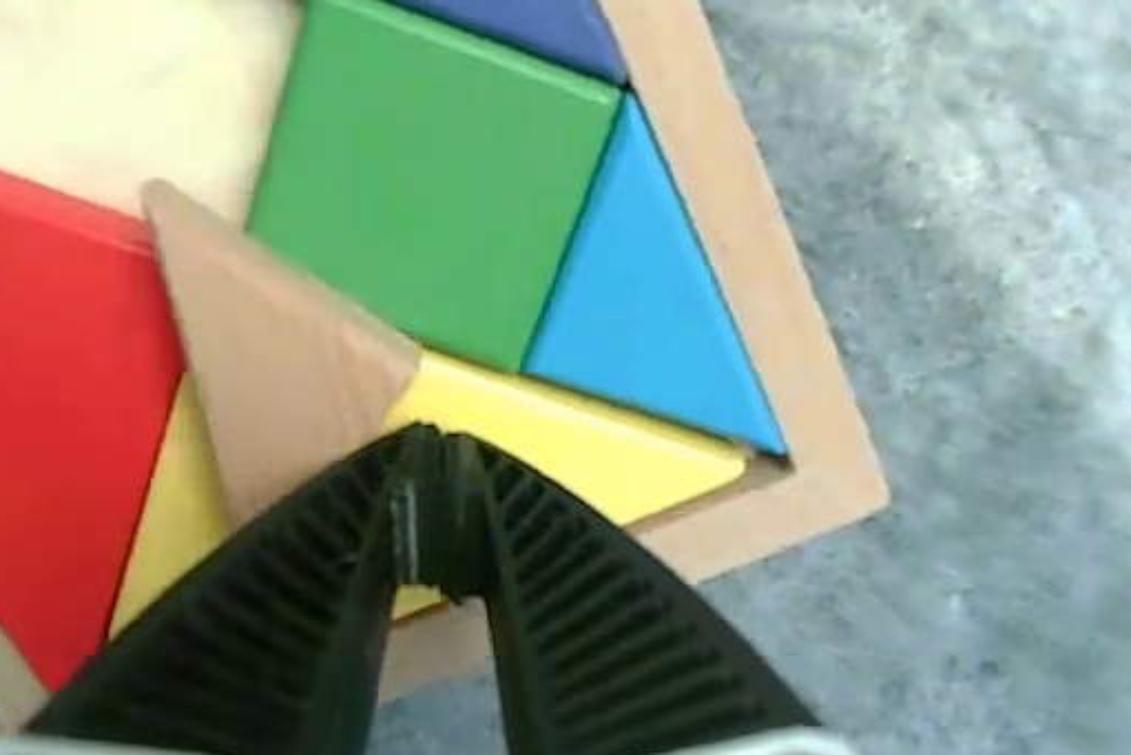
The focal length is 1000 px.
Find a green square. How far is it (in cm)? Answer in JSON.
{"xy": [432, 153], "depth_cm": 11.0}
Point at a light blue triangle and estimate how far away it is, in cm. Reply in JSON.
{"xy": [640, 333], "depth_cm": 11.6}
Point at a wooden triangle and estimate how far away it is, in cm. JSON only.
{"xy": [299, 375], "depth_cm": 11.1}
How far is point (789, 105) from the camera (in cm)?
11.9
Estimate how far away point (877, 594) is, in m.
0.139
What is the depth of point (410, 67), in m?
0.107
